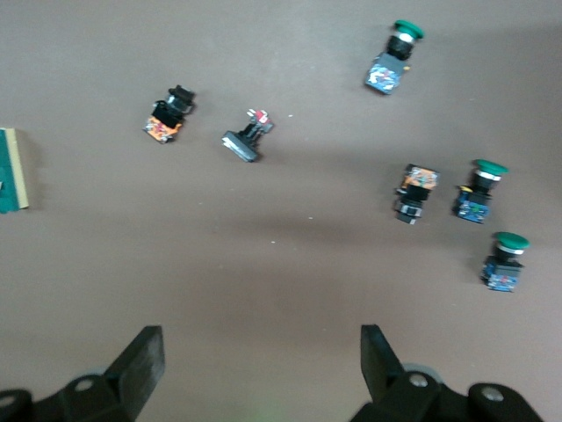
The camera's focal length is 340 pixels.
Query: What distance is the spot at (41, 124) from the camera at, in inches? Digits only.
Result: 19.2
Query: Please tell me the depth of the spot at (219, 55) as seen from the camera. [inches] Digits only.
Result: 17.2
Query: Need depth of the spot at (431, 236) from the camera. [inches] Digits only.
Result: 19.0
